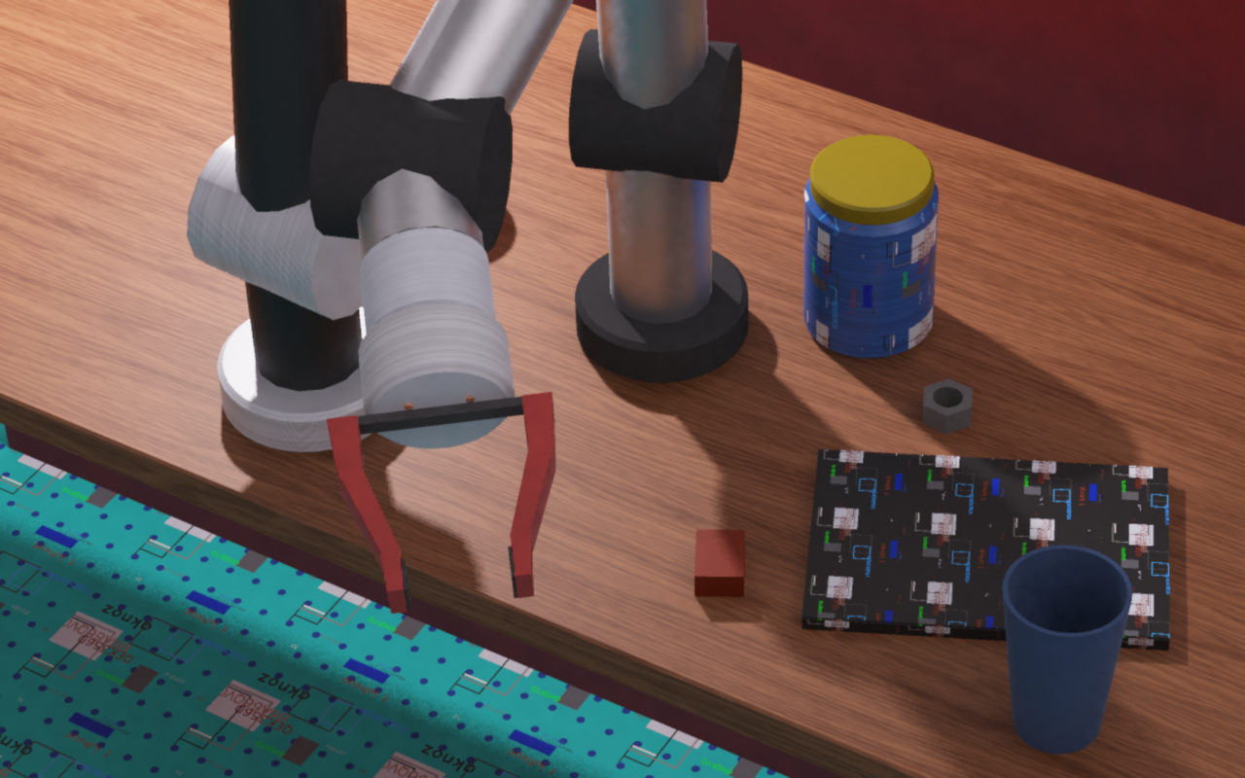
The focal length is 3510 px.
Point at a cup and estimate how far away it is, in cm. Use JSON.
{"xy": [1063, 643], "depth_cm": 204.0}
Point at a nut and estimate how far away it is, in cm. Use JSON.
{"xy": [949, 398], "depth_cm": 235.0}
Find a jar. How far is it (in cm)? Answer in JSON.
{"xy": [870, 246], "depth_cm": 231.9}
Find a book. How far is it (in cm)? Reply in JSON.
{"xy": [966, 535], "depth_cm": 224.7}
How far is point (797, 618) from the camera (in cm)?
221.0
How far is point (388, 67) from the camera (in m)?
2.656
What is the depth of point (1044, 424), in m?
2.338
